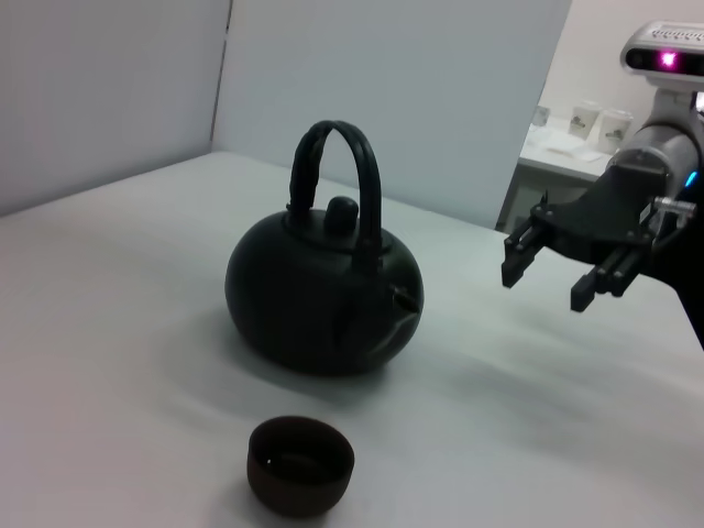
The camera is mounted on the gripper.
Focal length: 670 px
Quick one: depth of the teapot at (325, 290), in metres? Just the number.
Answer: 0.396
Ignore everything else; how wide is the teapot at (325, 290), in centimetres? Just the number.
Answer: 11.8
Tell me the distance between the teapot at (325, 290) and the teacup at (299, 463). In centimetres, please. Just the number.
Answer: 10.0
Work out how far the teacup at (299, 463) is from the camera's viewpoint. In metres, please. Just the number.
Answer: 0.351
